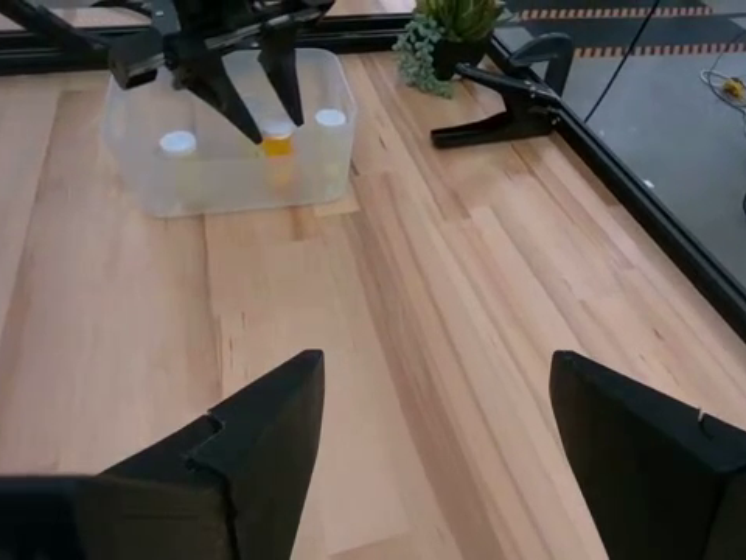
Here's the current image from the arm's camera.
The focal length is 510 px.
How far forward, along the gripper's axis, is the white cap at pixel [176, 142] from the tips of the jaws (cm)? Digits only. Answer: 31.1
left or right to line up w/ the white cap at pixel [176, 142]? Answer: left
